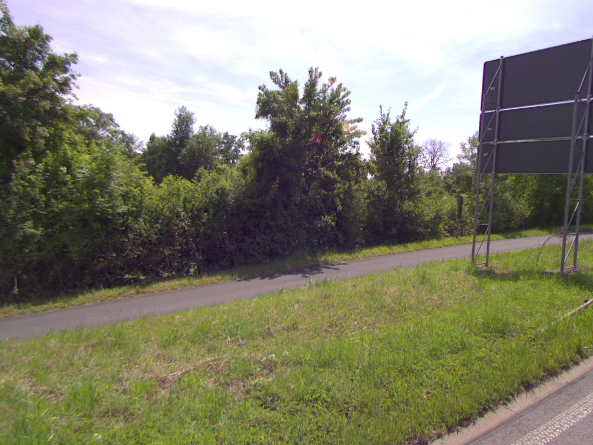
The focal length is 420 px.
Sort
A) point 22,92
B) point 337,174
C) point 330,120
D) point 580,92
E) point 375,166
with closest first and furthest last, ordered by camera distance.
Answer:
1. point 580,92
2. point 22,92
3. point 330,120
4. point 337,174
5. point 375,166

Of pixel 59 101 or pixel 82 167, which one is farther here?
pixel 59 101

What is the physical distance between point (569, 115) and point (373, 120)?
10.4 metres

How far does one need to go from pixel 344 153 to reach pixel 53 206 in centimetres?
1029

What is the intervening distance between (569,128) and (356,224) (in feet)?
27.7

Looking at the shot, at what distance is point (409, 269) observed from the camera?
34.7 feet

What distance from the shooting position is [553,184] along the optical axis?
905 inches

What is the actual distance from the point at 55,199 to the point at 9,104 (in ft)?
8.93

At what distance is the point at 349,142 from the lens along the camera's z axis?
53.6 feet

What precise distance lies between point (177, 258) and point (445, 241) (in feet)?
34.8

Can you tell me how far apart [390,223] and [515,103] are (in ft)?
28.8

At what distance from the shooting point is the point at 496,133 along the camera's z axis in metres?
10.7

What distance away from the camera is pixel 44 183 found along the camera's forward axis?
433 inches

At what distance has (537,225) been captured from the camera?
24278mm

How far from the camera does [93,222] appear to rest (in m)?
10.8

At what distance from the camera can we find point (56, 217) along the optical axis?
1064 centimetres

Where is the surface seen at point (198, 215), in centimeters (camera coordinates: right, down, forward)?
(-298, -22, 1280)

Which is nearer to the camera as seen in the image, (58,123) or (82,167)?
(82,167)

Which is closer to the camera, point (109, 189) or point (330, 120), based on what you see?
point (109, 189)

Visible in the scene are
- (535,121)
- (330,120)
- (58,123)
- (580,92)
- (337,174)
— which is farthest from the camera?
(337,174)

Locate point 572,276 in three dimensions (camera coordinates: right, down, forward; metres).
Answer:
(5.16, 0.96, 7.87)

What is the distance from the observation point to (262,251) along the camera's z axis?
13.5 metres

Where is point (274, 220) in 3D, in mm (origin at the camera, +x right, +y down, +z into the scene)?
(-710, -73, 13866)
